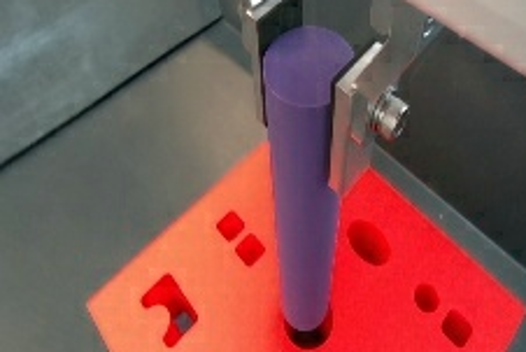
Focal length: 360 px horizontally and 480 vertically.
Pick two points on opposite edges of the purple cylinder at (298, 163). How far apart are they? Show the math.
Physical size ~ 13.7 cm
Opposite edges: (285, 314), (311, 26)
Size in the image = sqrt((311 - 285)**2 + (314 - 26)**2) = 289 px
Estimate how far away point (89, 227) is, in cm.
36.0
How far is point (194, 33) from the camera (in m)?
0.50
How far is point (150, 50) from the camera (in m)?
0.47
